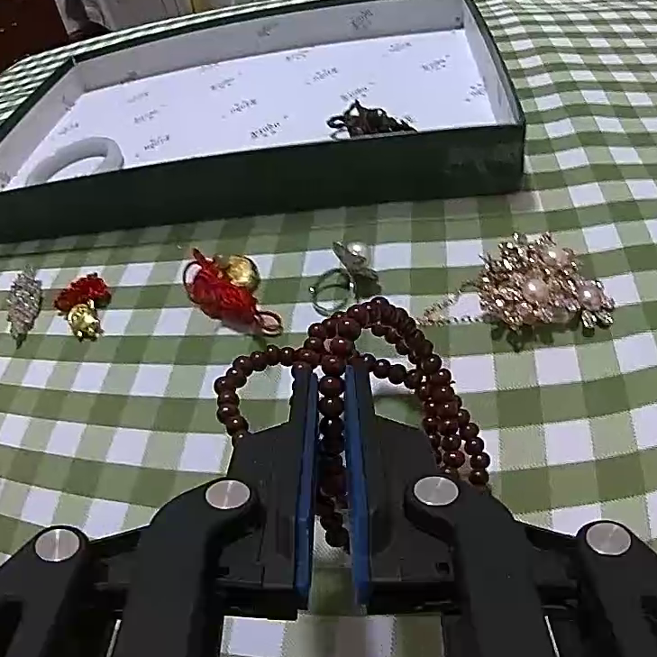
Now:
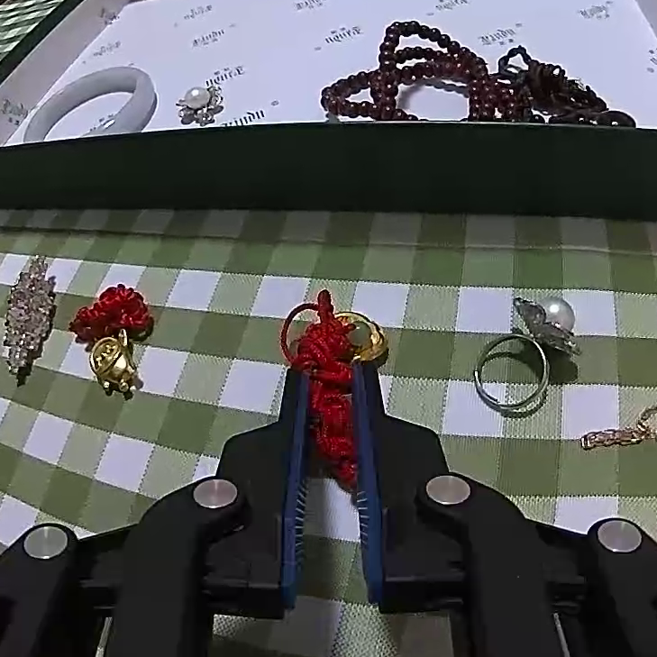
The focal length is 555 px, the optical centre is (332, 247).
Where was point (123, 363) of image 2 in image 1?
[90, 319]
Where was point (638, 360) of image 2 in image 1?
[427, 280]
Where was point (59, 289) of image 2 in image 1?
[45, 287]
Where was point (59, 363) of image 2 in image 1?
[46, 330]
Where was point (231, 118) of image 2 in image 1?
hidden
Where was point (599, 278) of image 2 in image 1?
[402, 235]
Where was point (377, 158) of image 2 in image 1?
[248, 175]
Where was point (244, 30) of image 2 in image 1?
[172, 108]
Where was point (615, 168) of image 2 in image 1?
[403, 161]
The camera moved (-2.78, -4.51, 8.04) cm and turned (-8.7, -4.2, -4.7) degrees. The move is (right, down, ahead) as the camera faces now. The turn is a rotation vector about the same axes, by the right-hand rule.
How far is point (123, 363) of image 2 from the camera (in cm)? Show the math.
Same point in image 1: (90, 319)
Lens distortion: too large to triangulate
Depth by eye ≈ 14.8 cm
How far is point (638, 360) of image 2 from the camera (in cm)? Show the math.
Same point in image 1: (427, 280)
Lens distortion: too large to triangulate
Depth by eye ≈ 12.6 cm
